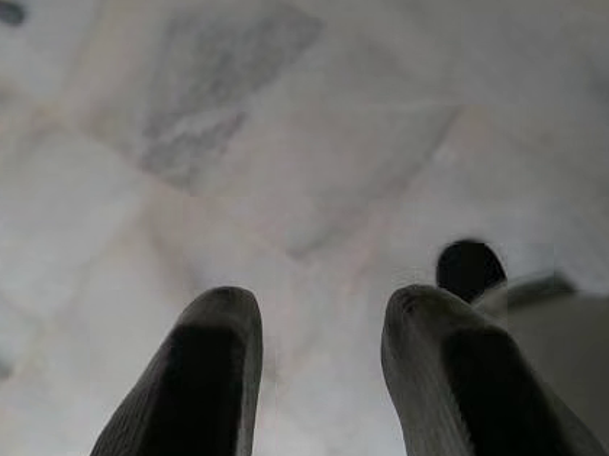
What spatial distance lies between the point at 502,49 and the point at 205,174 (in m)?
0.36

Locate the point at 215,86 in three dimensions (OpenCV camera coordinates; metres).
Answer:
(-0.106, -0.167, 0.705)

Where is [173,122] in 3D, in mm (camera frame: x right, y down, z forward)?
(-158, -126, 711)

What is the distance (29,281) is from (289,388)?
36.0 centimetres

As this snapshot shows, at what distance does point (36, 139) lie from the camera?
2.456ft

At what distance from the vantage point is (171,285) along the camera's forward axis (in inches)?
27.61

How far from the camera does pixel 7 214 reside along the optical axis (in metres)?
0.75

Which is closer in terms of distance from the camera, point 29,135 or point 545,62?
point 545,62

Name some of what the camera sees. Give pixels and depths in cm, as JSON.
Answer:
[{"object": "marble floor", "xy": [245, 136], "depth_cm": 69.5}]

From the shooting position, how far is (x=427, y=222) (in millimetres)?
656

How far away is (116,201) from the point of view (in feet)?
2.36

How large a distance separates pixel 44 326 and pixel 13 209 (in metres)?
0.16

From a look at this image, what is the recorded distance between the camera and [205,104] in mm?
706

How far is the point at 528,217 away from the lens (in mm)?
641

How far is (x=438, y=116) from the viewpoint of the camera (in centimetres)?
66.1

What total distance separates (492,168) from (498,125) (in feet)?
0.15

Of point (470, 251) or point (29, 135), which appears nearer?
point (470, 251)
